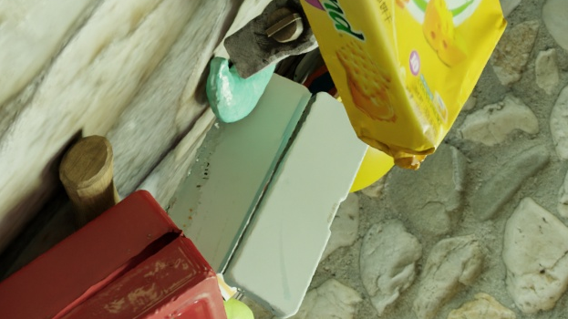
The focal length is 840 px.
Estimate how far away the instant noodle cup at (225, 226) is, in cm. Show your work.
Edge pixels: (267, 167), (238, 291)
True size ≈ 13.4 cm
Size in pixels = sqrt((267 - 238)^2 + (291 - 167)^2) = 127 px
Depth = focal length * true size / size in pixels = 840 * 13.4 / 127 = 88.6 cm
